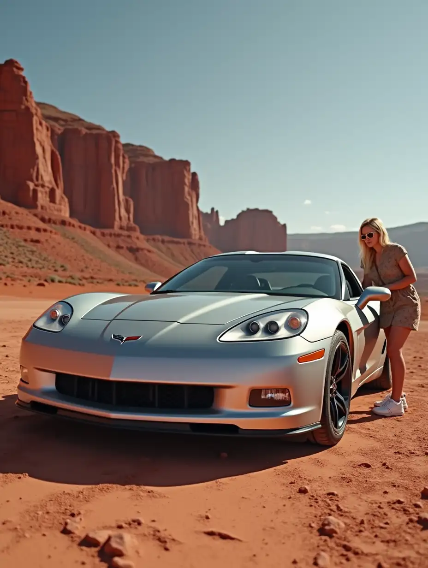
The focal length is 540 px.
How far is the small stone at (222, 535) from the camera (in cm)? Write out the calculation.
Endpoints: (203, 531), (242, 540)
Physical span ≈ 16.0 cm
Span in the image = √((242 − 203)² + (540 − 531)²) = 40 px
Depth = focal length × physical span / span in the image = 540 × 16.0 / 40 = 216.0 cm
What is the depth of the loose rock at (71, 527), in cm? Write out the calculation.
Endpoints: (62, 527), (80, 527)
Physical span ≈ 7.3 cm
Span in the image = 80 − 62 = 18 px
Depth = focal length × physical span / span in the image = 540 × 7.3 / 18 = 219.0 cm
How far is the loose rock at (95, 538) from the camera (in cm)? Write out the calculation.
Endpoints: (80, 541), (108, 538)
Physical span ≈ 11.2 cm
Span in the image = √((108 − 80)² + (541 − 538)²) = 28 px
Depth = focal length × physical span / span in the image = 540 × 11.2 / 28 = 216.0 cm
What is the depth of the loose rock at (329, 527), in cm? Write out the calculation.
Endpoints: (322, 521), (341, 532)
Physical span ≈ 9.4 cm
Span in the image = √((341 − 322)² + (532 − 521)²) = 22 px
Depth = focal length × physical span / span in the image = 540 × 9.4 / 22 = 230.7 cm
